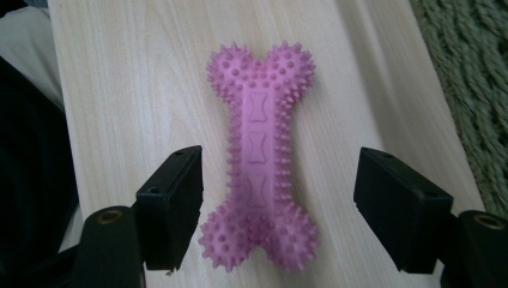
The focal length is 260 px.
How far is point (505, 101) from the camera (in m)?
0.119
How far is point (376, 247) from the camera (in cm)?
14.3
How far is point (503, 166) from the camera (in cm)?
12.5
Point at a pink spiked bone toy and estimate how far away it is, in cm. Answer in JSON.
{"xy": [258, 219], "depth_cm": 12.2}
